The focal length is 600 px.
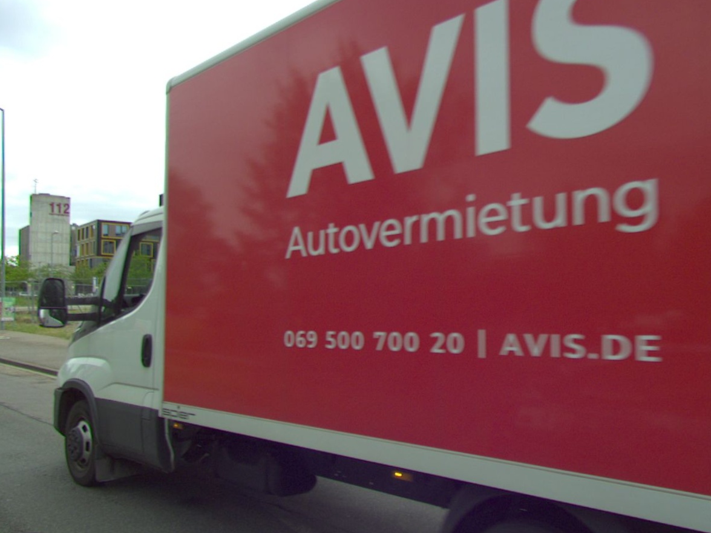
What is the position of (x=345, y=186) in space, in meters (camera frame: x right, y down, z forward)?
(-0.04, -0.36, 2.84)

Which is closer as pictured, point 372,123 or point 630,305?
point 630,305

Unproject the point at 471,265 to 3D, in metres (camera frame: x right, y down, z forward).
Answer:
(0.45, 0.00, 2.32)

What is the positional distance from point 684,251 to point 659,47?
0.63 m

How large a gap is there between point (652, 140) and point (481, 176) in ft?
2.08

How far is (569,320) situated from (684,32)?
93 cm

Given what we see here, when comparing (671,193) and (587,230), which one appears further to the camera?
(587,230)

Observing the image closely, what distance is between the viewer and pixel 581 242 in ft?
6.49

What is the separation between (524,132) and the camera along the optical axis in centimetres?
217

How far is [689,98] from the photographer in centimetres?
177

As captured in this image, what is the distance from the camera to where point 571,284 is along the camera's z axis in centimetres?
199

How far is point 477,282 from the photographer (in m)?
2.28

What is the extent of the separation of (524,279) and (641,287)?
41 centimetres

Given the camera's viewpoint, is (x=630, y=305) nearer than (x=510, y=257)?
Yes

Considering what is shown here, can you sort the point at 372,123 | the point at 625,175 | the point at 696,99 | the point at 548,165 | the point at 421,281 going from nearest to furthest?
the point at 696,99 < the point at 625,175 < the point at 548,165 < the point at 421,281 < the point at 372,123

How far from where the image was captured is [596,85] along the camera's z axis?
198 cm

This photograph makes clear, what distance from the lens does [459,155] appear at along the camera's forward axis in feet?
7.82

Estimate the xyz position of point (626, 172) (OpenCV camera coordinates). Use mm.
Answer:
(867, -288, 1896)

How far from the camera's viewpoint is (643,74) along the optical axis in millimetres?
1873

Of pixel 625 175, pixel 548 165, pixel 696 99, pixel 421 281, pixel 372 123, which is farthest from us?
pixel 372 123

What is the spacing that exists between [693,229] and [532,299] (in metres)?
0.55

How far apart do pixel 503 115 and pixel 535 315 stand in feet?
2.39

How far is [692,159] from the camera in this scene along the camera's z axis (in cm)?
177
